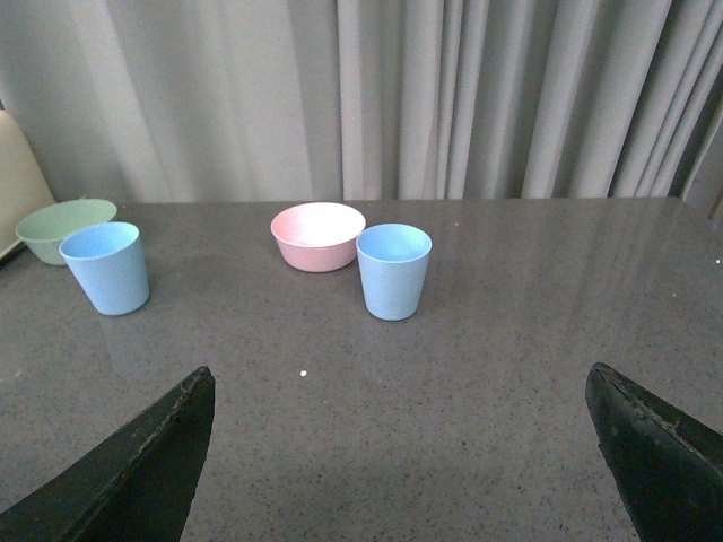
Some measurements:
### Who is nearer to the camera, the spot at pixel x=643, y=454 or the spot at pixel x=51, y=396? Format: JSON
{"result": "spot at pixel x=643, y=454"}

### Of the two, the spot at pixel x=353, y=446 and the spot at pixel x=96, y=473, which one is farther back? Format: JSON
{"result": "spot at pixel x=353, y=446"}

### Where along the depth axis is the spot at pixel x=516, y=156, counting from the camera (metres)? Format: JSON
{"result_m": 0.739}

